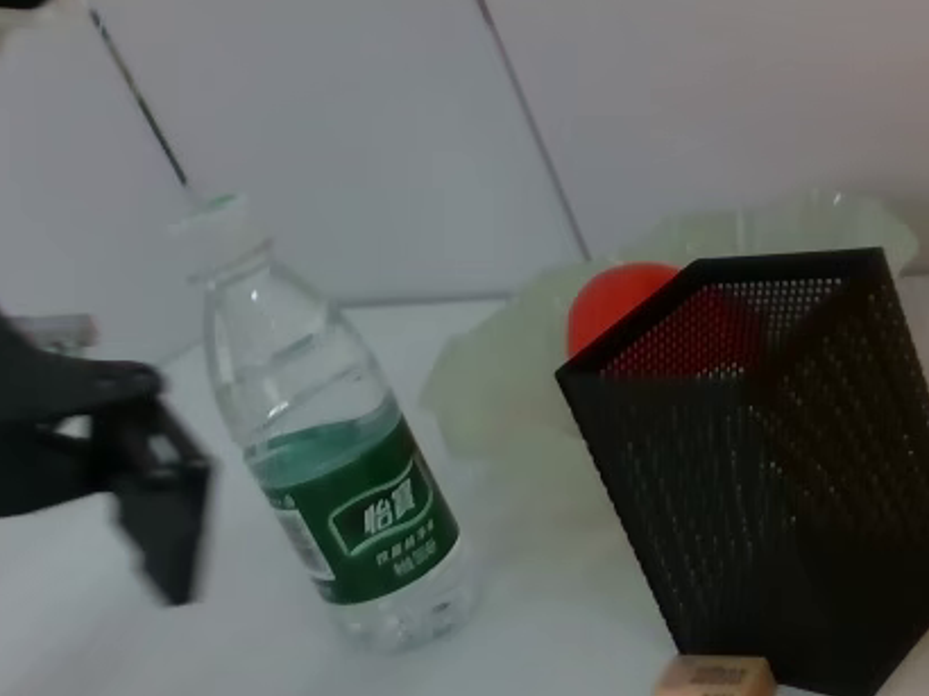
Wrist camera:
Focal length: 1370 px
Q1. Which would a vertical shutter slit moving right-to-left across the frame expose first, the bottle near x=336, y=477 or the eraser?
1) the eraser
2) the bottle
A1. 1

Q2. Looking from the camera, where would a wedge on the eraser stop it from drifting sideways into the bottle near x=336, y=477, right or left?
1) left
2) right
A2. 1

Q3. Standing equally far from each, which of the bottle near x=336, y=477 or the eraser would call for the longer focal length to fill the shot?
1) the bottle
2) the eraser
A3. 2

